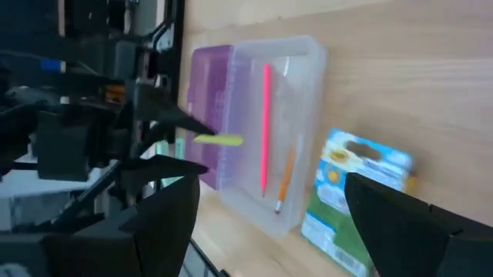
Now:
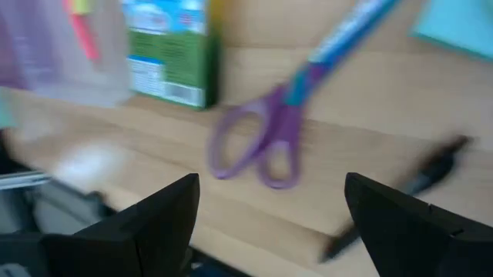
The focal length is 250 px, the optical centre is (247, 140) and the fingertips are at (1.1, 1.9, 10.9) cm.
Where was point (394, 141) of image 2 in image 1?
out of view
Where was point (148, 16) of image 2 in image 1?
[335, 196]
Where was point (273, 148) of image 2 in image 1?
out of view
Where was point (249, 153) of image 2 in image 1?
out of view
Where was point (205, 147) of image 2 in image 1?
out of view
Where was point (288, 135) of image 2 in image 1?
out of view
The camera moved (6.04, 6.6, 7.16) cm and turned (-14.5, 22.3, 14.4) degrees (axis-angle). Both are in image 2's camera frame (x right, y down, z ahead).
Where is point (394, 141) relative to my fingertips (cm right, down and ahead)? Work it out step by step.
In image 1: out of view, so can't triangulate
Depth by eye ≈ 15.2 cm
Right of the camera = (x - centre x) × depth / focal length = (394 - 247) × 15.2 / 250 = 8.9 cm
Down from the camera = (y - centre y) × depth / focal length = (141 - 140) × 15.2 / 250 = 0.1 cm
Offset = (right, down, depth) - fingertips = (8.9, 0.1, 15.2) - (1.1, 1.9, 10.9) = (7.8, -1.8, 4.3) cm
Between the fingers? no
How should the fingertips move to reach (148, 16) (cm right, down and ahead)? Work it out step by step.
In image 1: (335, 196)
Lens distortion: small
Corrected for the turn = (335, 196) rotated by (14.5, -22.3, -14.4) degrees = (237, 120)
Disparity in y = 120 - 16 = 104 px
Pixels from centre = 120 - 140 = -20 px
Depth = (focal length × move down - pixels from centre × move ahead) / disparity = (250 × 6.6 - (-20) × 7.16) / 104 = (1650 - (-143.2)) / 104 = 1793.2 / 104 = 17.2 cm
Right of the camera = (x - centre x) × depth / focal length = (148 - 247) × 17.2 / 250 = -6.8 cm
Down from the camera = (y - centre y) × depth / focal length = (16 - 140) × 17.2 / 250 = -8.5 cm
Offset = (right, down, depth) - fingertips = (-6.8, -8.5, 17.2) - (1.1, 1.9, 10.9) = (-7.9, -10.4, 6.3) cm
Between the fingers? no
